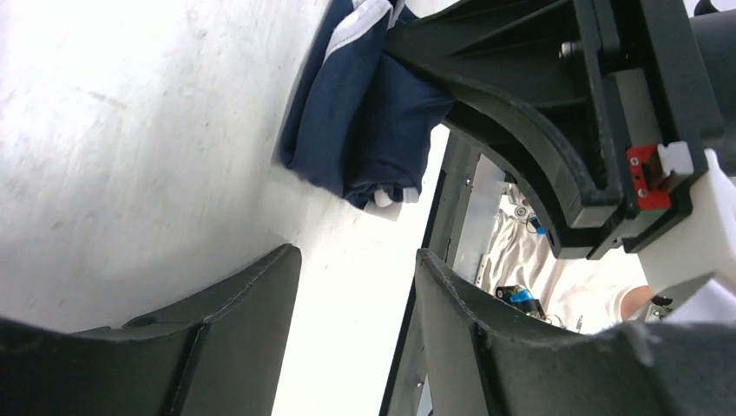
Weighing pixel 299,157 against pixel 344,296 for camera distance, the nearer is pixel 299,157.
Measured from the camera, the farther of pixel 187,346 and pixel 445,223 is pixel 445,223.
Relative to the camera, pixel 535,66 sits at a depth of 13.7 centimetres.
Pixel 194,128 lies at roughly 10.0 centimetres from the camera.
